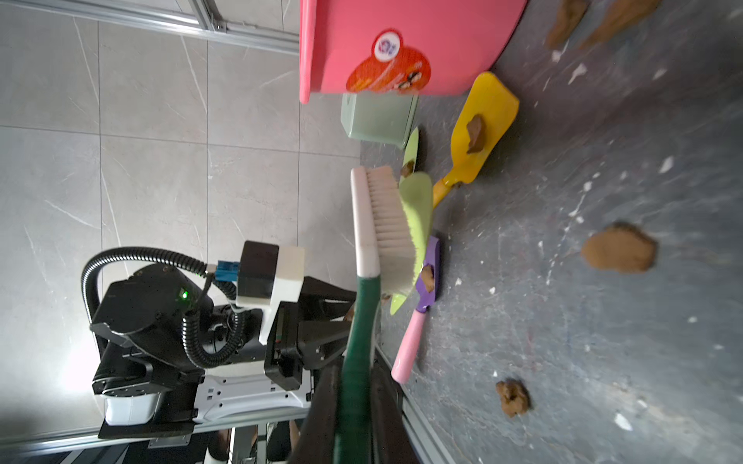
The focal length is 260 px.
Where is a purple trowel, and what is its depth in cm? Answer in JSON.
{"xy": [411, 340], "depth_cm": 35.9}
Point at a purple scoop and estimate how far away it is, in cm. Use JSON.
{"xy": [429, 297], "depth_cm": 35.0}
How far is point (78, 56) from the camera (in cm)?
66.5
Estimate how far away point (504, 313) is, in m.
0.236
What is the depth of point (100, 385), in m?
0.251
